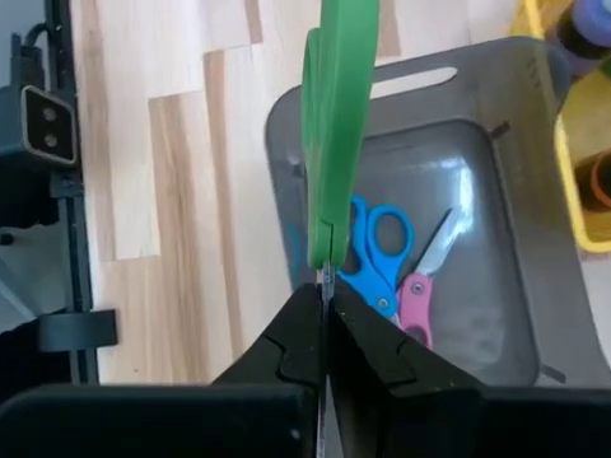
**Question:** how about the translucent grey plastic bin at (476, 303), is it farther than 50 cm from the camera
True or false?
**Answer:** False

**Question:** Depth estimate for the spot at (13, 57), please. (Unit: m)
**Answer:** Roughly 0.261 m.

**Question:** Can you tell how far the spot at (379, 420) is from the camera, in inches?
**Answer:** Estimated at 2.4 in.

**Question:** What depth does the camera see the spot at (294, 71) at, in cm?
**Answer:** About 28.1 cm from the camera.

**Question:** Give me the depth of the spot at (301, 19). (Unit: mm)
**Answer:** I'd estimate 283 mm.

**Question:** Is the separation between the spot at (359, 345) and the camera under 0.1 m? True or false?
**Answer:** True

